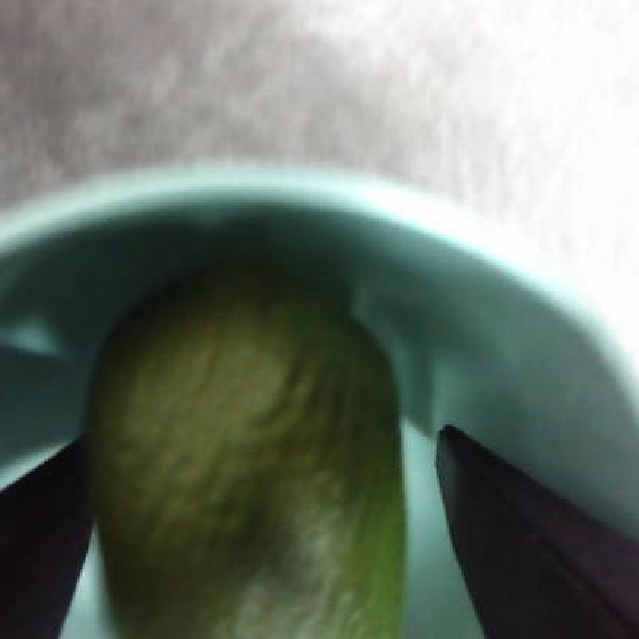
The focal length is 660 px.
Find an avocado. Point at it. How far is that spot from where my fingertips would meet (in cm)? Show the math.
Where the fingertips would meet: at (278, 448), depth: about 12.3 cm
Avocado: at (247, 449), depth: about 8.7 cm
Forward = object depth - fingertip depth = 8.7 - 12.3 = -3.6 cm
Right of the fingertips: about -0.4 cm
Down from the fingertips: about -0.9 cm
Distance = sqrt(forward^2 + right^2 + down^2) = sqrt((-3.6)^2 + (-0.4)^2 + (-0.9)^2) = 3.7 cm
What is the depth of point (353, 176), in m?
0.129
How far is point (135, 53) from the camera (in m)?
0.120
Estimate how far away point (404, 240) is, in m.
0.131
